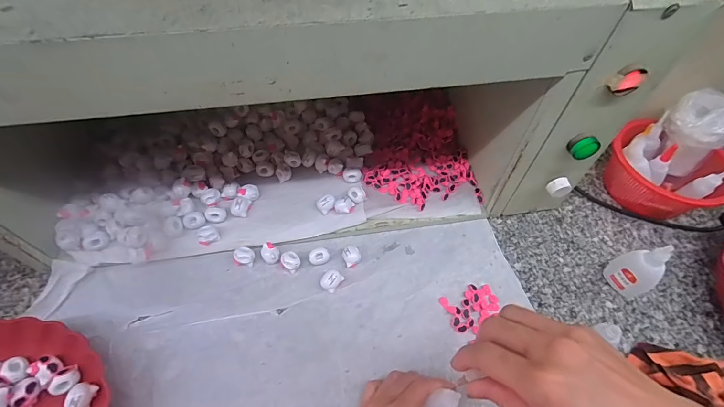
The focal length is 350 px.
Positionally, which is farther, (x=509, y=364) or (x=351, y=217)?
(x=351, y=217)

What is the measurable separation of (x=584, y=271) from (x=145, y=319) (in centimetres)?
53.7

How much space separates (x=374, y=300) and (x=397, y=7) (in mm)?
304

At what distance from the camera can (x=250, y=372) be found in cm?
36.3

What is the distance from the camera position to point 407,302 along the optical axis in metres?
0.413

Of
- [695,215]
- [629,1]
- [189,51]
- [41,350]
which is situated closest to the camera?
[189,51]

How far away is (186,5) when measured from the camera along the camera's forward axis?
23.8 centimetres

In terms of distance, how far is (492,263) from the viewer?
0.450 m

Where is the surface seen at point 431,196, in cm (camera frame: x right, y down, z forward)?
(9.6, -1.0, 48.0)

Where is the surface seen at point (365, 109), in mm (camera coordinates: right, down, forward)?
(5, -153, 564)

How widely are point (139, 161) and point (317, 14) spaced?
0.366 metres

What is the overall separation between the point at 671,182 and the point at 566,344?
0.470 m

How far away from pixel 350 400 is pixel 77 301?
1.103 feet

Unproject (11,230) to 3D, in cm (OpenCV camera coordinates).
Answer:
(-37.4, 2.9, 37.2)

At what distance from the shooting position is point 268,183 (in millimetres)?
493

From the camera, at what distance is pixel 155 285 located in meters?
0.420

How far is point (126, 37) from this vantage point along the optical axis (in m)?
0.219

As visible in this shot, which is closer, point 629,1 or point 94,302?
point 629,1

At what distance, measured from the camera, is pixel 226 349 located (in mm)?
380

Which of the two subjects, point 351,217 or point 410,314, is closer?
point 410,314

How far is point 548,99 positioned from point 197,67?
0.301 meters

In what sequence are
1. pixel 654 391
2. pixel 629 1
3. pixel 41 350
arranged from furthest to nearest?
pixel 41 350 → pixel 629 1 → pixel 654 391

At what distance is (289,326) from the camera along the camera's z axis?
394 mm
